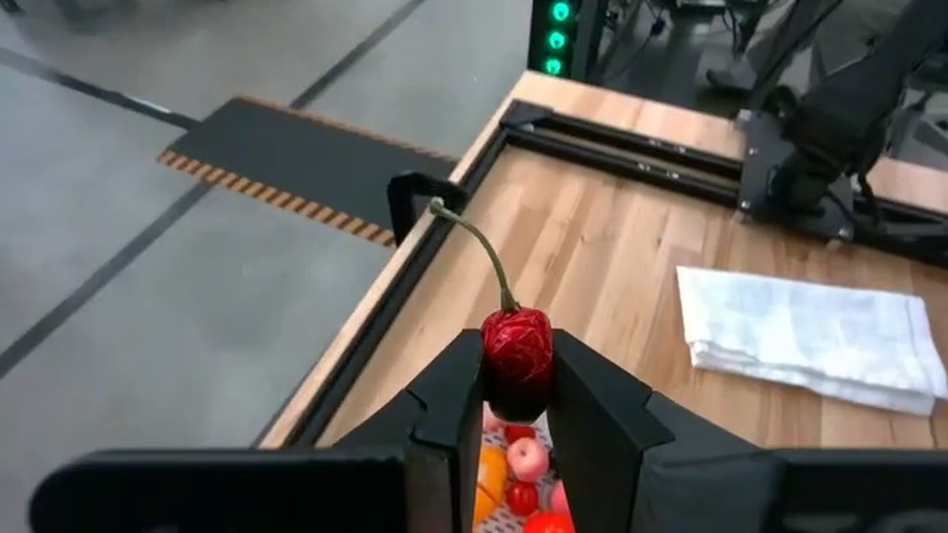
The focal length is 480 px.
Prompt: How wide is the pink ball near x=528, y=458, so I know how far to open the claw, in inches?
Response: 1.2 inches

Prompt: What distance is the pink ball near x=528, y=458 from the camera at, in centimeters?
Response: 37.7 centimeters

